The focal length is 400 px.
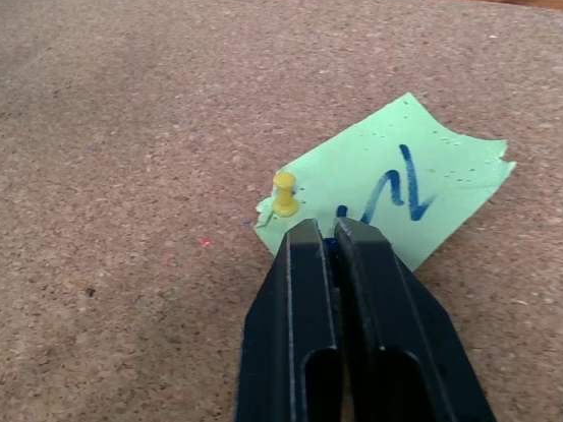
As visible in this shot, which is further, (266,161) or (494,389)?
(266,161)

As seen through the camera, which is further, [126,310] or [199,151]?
[199,151]

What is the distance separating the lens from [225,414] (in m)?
0.09

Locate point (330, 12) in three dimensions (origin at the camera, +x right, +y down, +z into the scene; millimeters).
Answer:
(25, -102, 207)

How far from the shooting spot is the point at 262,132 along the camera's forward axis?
5.85 inches

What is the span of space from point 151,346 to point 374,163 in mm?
86

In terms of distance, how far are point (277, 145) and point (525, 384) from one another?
0.10 metres

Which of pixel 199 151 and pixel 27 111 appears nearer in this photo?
pixel 199 151

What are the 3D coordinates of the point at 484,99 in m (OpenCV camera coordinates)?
(0.077, -0.043, 0.152)

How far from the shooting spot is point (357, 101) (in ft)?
0.51

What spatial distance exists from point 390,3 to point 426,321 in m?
0.20

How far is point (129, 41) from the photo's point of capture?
0.669 feet

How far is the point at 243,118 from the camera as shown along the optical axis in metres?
0.15

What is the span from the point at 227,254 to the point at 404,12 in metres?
0.16

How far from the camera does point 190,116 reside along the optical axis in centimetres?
15.8

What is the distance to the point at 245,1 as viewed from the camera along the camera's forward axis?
0.22 meters

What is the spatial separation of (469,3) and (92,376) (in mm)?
230

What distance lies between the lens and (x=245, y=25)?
0.669ft

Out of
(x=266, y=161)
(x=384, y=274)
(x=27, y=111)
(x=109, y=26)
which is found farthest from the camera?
(x=109, y=26)

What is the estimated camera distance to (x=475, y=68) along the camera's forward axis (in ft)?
0.54

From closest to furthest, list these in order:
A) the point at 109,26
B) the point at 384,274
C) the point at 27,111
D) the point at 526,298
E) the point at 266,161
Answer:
the point at 384,274 < the point at 526,298 < the point at 266,161 < the point at 27,111 < the point at 109,26

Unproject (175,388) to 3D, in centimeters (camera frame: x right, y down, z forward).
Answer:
(-2.5, 4.2, 9.3)

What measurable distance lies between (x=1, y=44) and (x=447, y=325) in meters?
0.26
